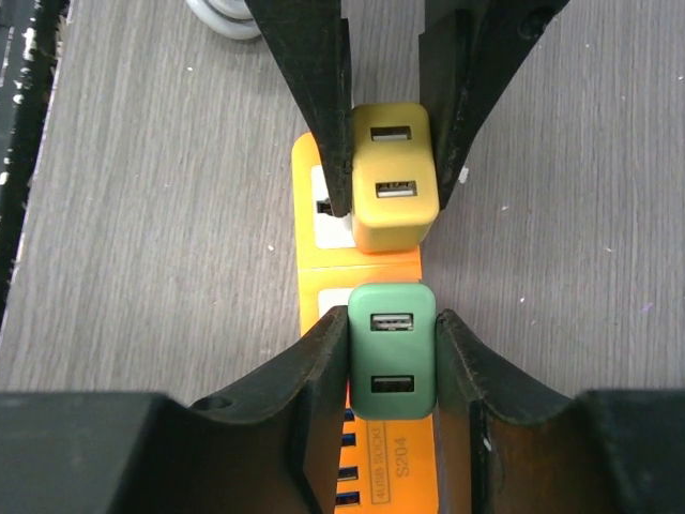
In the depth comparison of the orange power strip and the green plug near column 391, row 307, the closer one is the green plug.
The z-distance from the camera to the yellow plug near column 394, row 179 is 14 cm.
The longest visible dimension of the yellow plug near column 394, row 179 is 5 cm.
